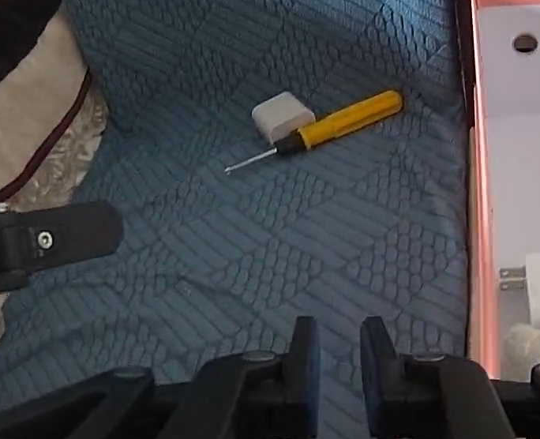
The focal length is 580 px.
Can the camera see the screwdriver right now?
Yes

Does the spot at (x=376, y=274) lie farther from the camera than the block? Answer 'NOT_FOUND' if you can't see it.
No

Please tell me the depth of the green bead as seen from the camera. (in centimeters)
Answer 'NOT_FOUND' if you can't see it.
NOT_FOUND

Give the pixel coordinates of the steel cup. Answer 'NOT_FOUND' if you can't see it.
NOT_FOUND

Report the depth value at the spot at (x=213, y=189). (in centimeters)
48.5 centimetres

